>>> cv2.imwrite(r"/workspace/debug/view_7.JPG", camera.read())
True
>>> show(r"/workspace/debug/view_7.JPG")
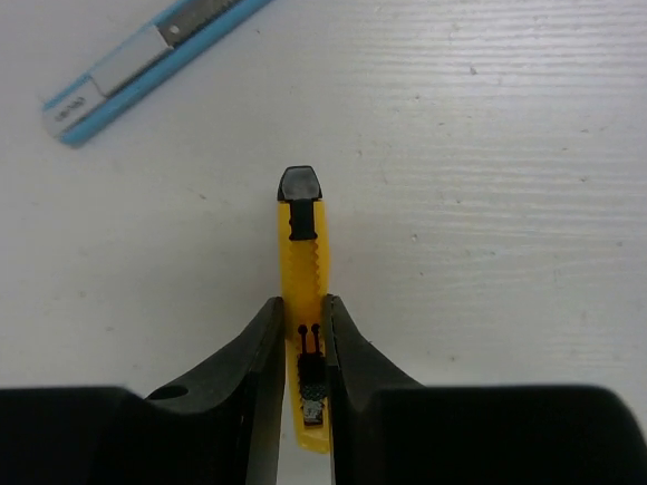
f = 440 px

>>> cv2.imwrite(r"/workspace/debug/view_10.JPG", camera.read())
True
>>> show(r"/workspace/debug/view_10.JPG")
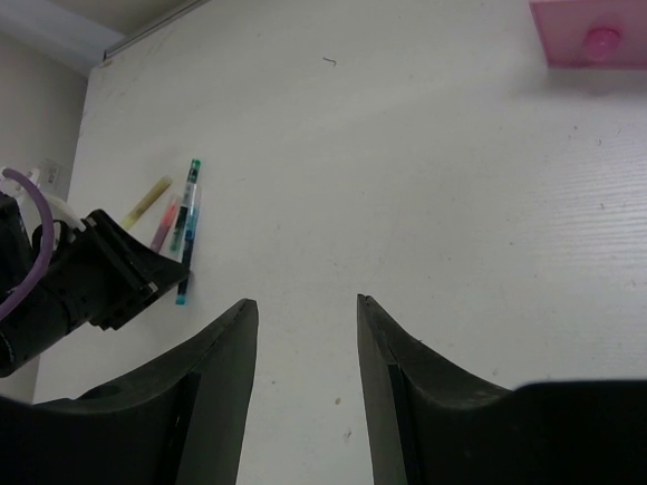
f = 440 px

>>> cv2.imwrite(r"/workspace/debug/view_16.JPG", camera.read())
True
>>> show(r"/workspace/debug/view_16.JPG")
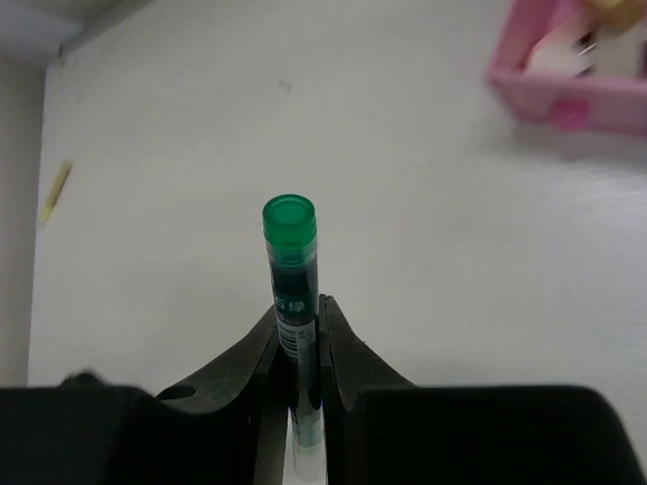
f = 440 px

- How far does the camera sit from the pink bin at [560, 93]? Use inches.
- 8.3 in.
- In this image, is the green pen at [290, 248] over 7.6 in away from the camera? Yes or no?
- No.
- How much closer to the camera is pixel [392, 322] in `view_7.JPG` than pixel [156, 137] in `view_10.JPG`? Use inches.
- 16.4 in.
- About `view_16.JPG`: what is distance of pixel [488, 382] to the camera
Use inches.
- 10.9 in.
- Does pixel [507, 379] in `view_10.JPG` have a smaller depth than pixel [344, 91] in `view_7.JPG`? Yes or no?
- No.
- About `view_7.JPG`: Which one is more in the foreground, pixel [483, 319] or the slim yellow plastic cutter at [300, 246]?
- The slim yellow plastic cutter at [300, 246].
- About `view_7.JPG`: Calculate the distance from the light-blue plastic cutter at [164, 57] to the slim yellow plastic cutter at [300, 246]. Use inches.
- 3.6 in.
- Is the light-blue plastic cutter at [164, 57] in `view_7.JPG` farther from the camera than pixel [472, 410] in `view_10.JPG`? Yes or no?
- Yes.
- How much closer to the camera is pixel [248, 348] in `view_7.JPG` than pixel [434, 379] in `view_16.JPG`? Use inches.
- 7.9 in.
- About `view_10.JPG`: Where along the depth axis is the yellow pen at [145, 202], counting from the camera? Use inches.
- 22.5 in.
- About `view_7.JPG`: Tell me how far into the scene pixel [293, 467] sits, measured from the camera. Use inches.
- 7.8 in.
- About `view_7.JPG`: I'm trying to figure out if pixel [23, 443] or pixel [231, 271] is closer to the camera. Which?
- Pixel [23, 443].
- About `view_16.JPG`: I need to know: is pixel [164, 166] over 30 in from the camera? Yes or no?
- No.
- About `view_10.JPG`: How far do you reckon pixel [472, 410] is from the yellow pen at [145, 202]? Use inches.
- 23.2 in.
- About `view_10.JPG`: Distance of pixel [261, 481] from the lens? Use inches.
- 15.1 in.
